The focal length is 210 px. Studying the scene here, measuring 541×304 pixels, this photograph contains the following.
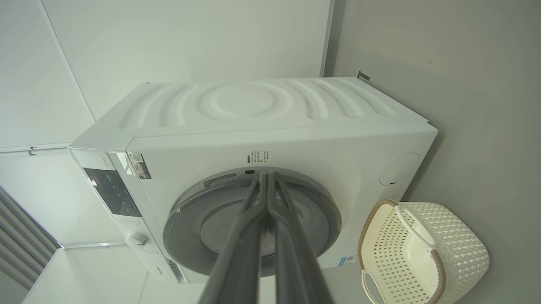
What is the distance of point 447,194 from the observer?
493 mm

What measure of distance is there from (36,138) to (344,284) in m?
1.737

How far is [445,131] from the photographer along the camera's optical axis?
491 mm

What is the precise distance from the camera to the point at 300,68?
998mm

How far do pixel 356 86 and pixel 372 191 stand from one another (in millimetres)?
379

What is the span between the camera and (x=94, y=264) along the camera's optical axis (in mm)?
1273

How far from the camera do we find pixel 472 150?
1.409 ft

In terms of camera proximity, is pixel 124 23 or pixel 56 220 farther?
pixel 56 220

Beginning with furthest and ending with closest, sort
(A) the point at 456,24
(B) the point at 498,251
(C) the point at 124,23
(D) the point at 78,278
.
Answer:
(D) the point at 78,278
(C) the point at 124,23
(A) the point at 456,24
(B) the point at 498,251

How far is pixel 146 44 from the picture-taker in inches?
33.87

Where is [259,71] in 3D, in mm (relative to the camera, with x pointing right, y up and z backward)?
(-46, 376, -981)

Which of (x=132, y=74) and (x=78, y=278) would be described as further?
(x=78, y=278)

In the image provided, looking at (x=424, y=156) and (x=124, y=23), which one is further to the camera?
(x=124, y=23)

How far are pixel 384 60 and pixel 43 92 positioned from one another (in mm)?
1400

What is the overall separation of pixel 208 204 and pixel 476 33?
2.188ft

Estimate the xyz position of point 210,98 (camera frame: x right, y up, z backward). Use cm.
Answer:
(-16.5, 14.9, -58.7)

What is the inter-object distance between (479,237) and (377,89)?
0.519 metres

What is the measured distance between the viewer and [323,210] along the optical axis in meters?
0.517

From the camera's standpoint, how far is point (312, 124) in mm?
484

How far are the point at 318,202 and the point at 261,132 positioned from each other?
0.212m

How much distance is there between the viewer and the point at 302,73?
1011 millimetres

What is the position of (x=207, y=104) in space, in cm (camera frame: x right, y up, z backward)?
(-16.3, 12.3, -55.1)

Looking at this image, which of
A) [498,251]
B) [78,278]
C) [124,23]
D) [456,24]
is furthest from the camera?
[78,278]
